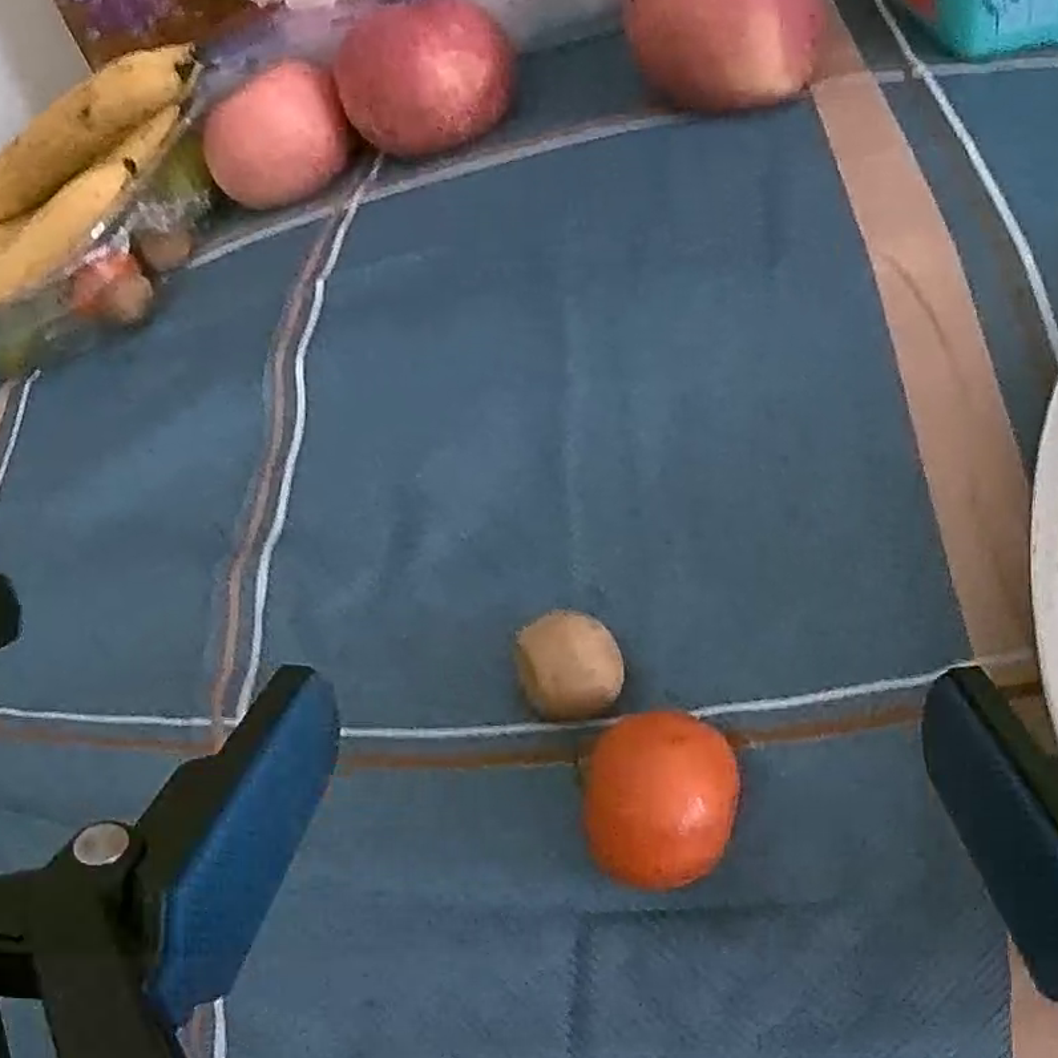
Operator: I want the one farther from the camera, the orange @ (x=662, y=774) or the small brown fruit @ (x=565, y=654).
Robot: My answer is the small brown fruit.
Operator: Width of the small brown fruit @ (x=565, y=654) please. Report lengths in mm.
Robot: Around 24 millimetres, I'd say.
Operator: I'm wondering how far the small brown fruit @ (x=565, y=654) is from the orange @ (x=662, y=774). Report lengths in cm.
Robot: It's about 3.8 centimetres.
